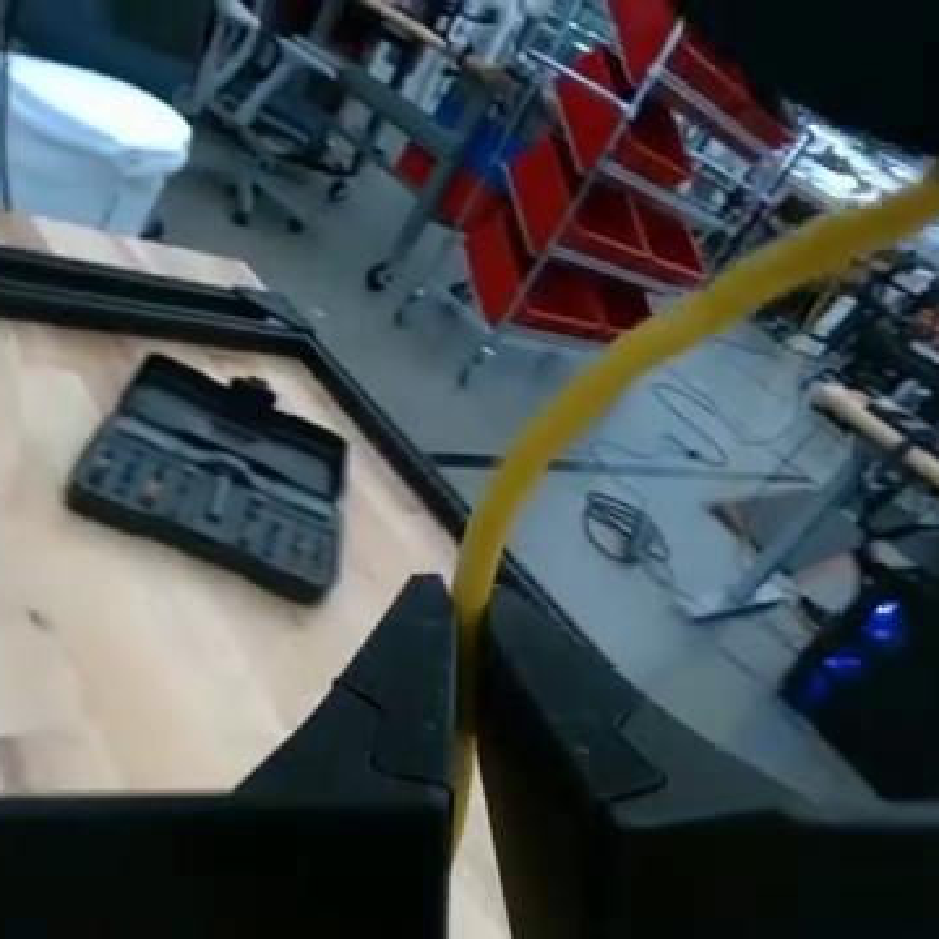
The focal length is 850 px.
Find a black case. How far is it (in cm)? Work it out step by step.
Position in the image: (209, 470)
Edges: (105, 422), (338, 514)
Apparent size = √((338 - 105)² + (514 - 422)²) = 251 px
Actual size ≈ 15.1 cm
Distance = focal length · actual size / apparent size = 850 · 15.1 / 251 = 51.1 cm
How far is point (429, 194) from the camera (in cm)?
339.0
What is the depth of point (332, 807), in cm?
3.5
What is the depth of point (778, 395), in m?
5.218
